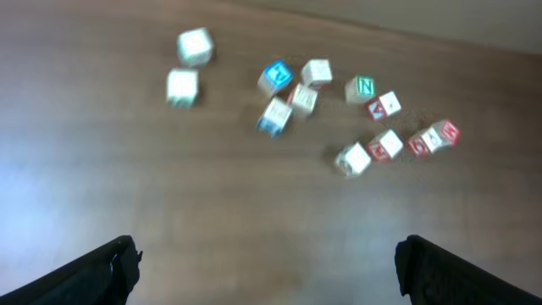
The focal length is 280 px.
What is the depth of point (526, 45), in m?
0.56
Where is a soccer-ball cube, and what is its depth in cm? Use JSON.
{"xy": [384, 146], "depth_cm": 38.2}
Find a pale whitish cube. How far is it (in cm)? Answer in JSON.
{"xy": [195, 41], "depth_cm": 33.6}
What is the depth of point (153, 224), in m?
0.30
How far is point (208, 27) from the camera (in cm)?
37.8
